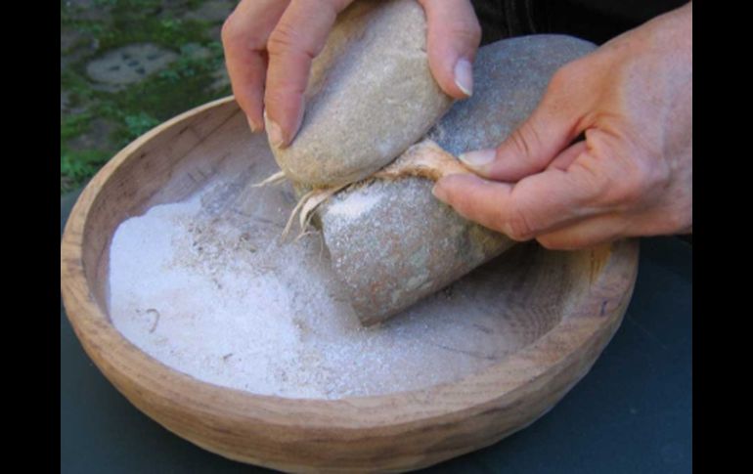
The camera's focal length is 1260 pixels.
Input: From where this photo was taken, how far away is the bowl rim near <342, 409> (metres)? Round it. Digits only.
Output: 0.53
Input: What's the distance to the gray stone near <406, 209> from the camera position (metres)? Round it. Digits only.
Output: 0.62
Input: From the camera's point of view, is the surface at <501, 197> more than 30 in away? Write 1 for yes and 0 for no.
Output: 0
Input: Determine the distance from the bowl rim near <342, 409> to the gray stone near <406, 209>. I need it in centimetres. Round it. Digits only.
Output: 13
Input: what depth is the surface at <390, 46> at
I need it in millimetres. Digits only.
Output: 622
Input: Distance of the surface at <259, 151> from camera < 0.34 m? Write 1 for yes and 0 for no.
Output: 0
